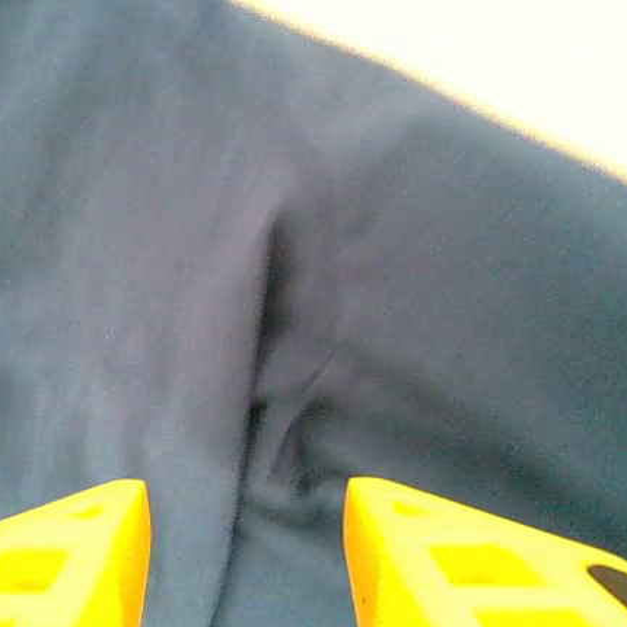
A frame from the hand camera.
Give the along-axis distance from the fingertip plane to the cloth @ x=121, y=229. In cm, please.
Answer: About 11.0 cm.
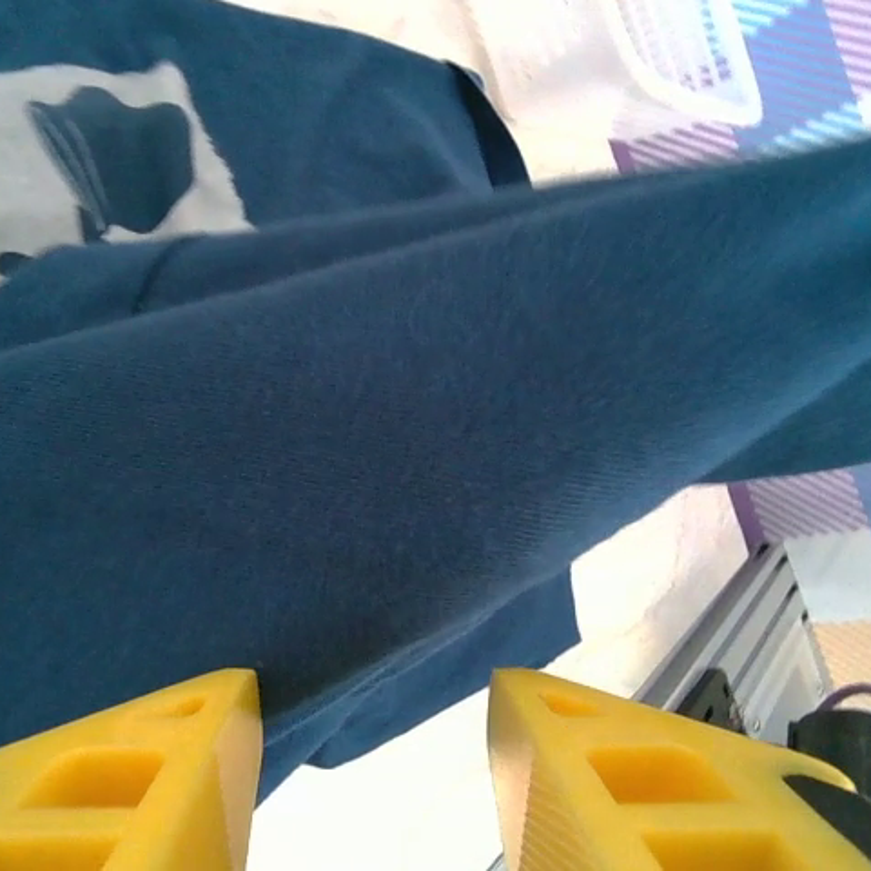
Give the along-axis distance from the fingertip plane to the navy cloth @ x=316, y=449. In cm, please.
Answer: About 2.5 cm.
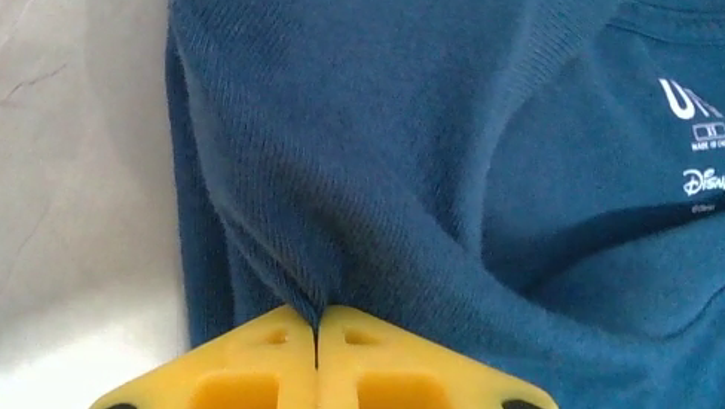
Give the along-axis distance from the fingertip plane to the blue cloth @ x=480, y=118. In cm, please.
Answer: About 3.3 cm.
